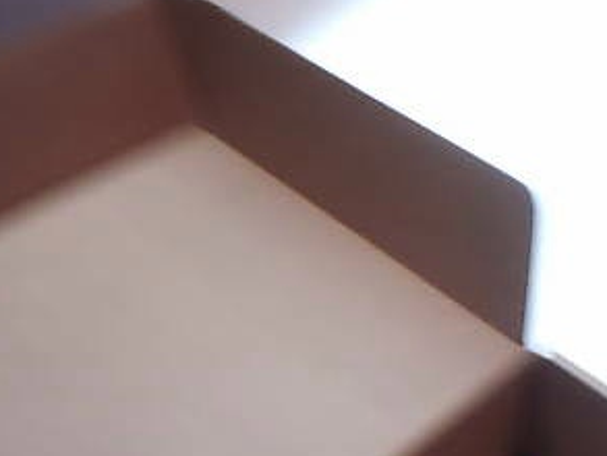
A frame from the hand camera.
Going straight from the surface at <129, 57> to the surface at <361, 396> covers 17.5 centimetres.
The camera sees the surface at <384, 108> at a depth of 32.6 centimetres.
The distance from the camera to the surface at <266, 399> is 30.3 centimetres.
Along the camera's viewing axis, the surface at <361, 396> is 30.1 centimetres out.
